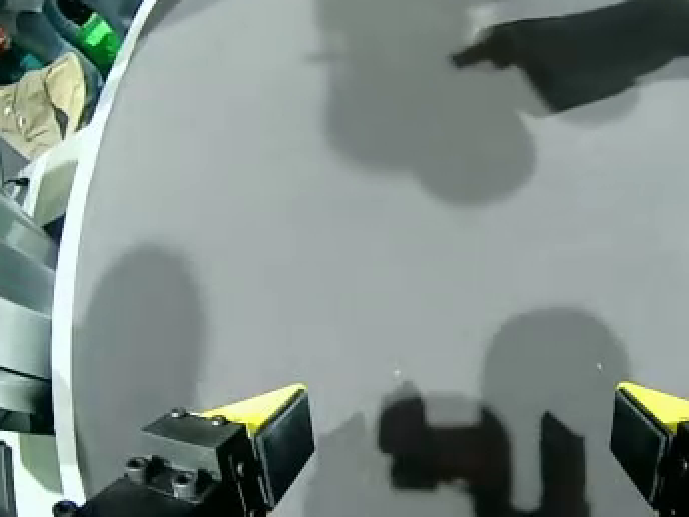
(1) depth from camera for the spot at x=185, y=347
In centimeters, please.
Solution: That's 24.7 centimeters.
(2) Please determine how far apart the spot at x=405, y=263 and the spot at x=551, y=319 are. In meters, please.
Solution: ~0.080 meters
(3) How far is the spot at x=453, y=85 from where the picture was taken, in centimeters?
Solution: I'd estimate 25.3 centimeters.
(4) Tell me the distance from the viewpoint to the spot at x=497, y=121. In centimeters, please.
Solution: It's roughly 23.4 centimeters from the lens.
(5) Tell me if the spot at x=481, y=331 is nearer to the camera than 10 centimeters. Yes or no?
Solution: no
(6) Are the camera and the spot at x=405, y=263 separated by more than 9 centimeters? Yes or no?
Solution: yes
